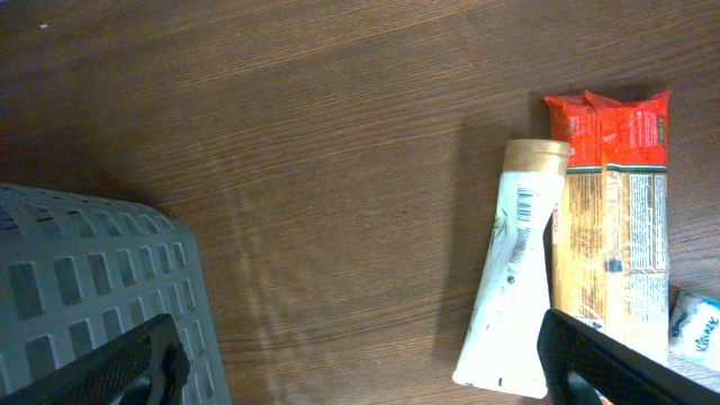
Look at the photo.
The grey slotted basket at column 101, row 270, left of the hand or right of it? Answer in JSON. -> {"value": "left"}
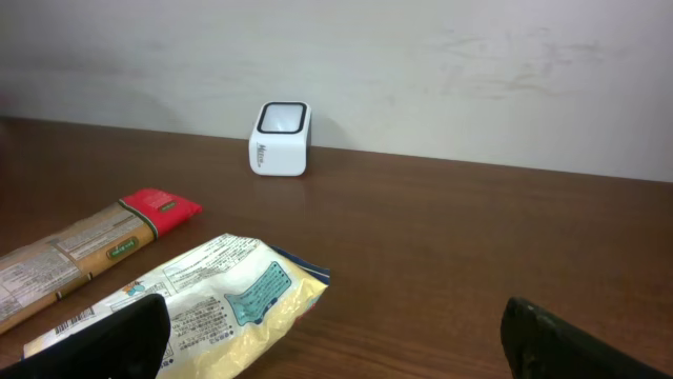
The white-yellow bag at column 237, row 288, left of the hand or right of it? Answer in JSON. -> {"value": "left"}
